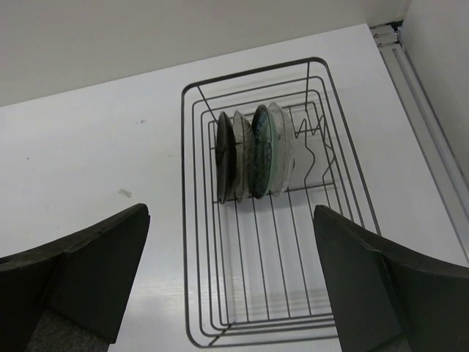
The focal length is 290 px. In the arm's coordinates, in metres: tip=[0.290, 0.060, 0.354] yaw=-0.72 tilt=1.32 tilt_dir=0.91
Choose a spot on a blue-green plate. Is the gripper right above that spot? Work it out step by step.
Blue-green plate: pixel (260, 154)
Spot straight below the gripper: (285, 277)
Gap right in the picture ≈ -0.018 m
Gap up in the picture ≈ 0.158 m
Picture right, in the arm's axes = (cos(yaw), sin(yaw)) = (cos(-0.72), sin(-0.72)) = (0.752, -0.659)
Picture up, in the arm's axes = (-sin(yaw), cos(yaw)) = (0.659, 0.752)
Move = gap right × picture right + gap up × picture up = -0.018 × (0.752, -0.659) + 0.158 × (0.659, 0.752) = (0.091, 0.131) m
Goal = tip + move = (0.290, 0.060) + (0.091, 0.131) = (0.381, 0.191) m
Distance to move = √(0.091² + 0.131²) = 0.160 m
Lined up (within 0.02 m)? 0.160 ≥ 0.02, so no
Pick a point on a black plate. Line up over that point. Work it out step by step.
Black plate: pixel (225, 167)
Spot straight below the gripper: (285, 277)
Gap right in the picture ≈ -0.067 m
Gap up in the picture ≈ 0.137 m
Picture right, in the arm's axes = (cos(yaw), sin(yaw)) = (cos(-0.72), sin(-0.72)) = (0.752, -0.659)
Picture up, in the arm's axes = (-sin(yaw), cos(yaw)) = (0.659, 0.752)
Move = gap right × picture right + gap up × picture up = -0.067 × (0.752, -0.659) + 0.137 × (0.659, 0.752) = (0.040, 0.147) m
Goal = tip + move = (0.290, 0.060) + (0.040, 0.147) = (0.330, 0.207) m
Distance to move = √(0.040² + 0.147²) = 0.152 m
Lined up already (within 0.02 m)? 0.152 ≥ 0.02, so no
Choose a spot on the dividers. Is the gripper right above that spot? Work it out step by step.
Dividers: pixel (311, 150)
Spot straight below the gripper: (285, 277)
Gap right in the picture ≈ 0.059 m
Gap up in the picture ≈ 0.218 m
Picture right, in the arm's axes = (cos(yaw), sin(yaw)) = (cos(-0.72), sin(-0.72)) = (0.752, -0.659)
Picture up, in the arm's axes = (-sin(yaw), cos(yaw)) = (0.659, 0.752)
Move = gap right × picture right + gap up × picture up = 0.059 × (0.752, -0.659) + 0.218 × (0.659, 0.752) = (0.188, 0.125) m
Goal = tip + move = (0.290, 0.060) + (0.188, 0.125) = (0.478, 0.185) m
Distance to move = √(0.188² + 0.125²) = 0.226 m
Lined up (within 0.02 m)? 0.226 ≥ 0.02, so no
